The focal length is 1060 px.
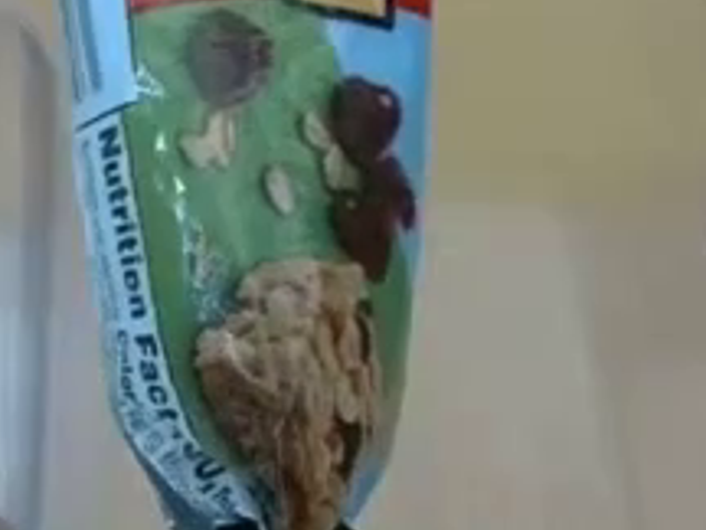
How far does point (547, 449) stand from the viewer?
29.7cm

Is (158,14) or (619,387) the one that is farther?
(619,387)

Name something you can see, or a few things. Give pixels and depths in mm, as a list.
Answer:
- red-and-green granola bar (243,112): 98 mm

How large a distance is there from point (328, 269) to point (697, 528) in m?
0.22

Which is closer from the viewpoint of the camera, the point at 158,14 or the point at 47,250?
the point at 158,14

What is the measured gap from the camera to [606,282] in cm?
31.4

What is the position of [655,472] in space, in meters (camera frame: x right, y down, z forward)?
(0.077, 0.055, 0.293)

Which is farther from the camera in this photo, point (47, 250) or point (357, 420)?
point (47, 250)

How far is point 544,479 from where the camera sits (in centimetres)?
29.4

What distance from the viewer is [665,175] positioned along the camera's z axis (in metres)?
0.33

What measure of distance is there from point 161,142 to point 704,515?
23.1cm

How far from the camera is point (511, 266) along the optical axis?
1.043 feet

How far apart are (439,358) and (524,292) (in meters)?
0.03

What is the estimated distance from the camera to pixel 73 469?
0.30 m

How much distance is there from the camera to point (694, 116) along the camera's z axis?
0.33 meters

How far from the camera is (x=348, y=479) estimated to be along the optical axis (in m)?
0.10

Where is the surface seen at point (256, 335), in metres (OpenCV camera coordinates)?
(-0.009, 0.006, 0.095)

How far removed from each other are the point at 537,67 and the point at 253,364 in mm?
270
